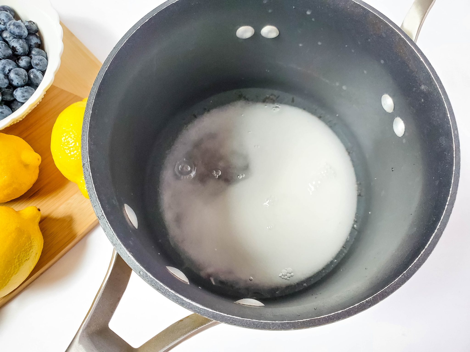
Query: Quick one: the water in pan or the lemon @ x=69, y=144, which is farther out from the camera?
Result: Of the lemon @ x=69, y=144 and the water in pan, the more remote from the camera is the water in pan.
Query: To pick up the water in pan, how wide is it across (centimetres)?
Result: The real width of the water in pan is roughly 18.2 cm.
